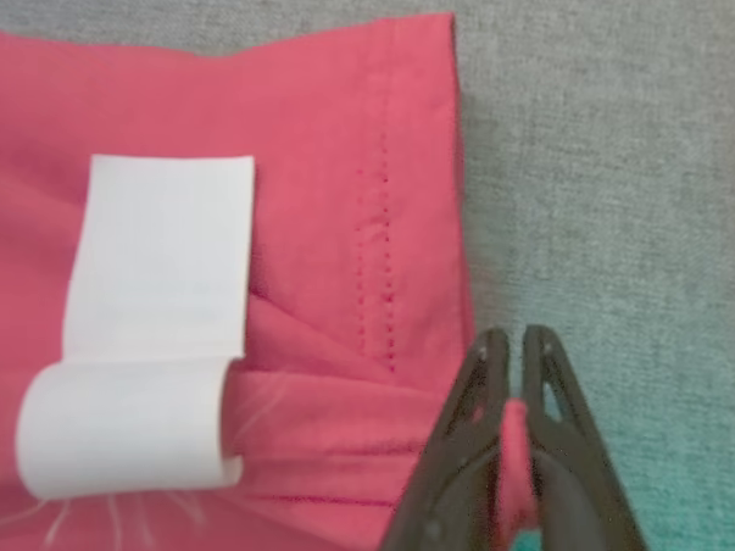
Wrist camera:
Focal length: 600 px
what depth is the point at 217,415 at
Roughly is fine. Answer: 0.08 m
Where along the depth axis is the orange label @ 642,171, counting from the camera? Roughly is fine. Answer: not in frame
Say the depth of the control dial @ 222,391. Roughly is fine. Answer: not in this picture
